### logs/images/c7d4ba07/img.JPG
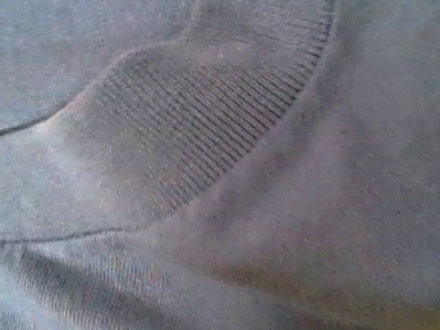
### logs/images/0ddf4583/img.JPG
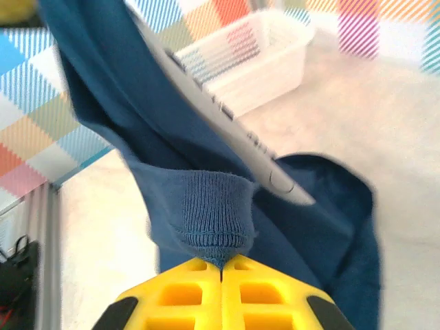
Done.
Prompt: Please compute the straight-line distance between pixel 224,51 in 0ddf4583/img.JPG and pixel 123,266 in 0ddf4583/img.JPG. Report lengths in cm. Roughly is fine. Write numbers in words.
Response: Fifty-four centimetres.

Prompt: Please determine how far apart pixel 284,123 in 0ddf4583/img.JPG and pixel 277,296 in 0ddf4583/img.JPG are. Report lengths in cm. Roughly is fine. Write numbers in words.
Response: Forty-five centimetres.

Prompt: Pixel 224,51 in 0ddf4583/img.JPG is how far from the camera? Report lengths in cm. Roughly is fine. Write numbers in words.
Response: Sixty-seven centimetres.

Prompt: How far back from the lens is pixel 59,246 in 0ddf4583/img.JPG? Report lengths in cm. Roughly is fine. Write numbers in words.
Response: Fifty-one centimetres.

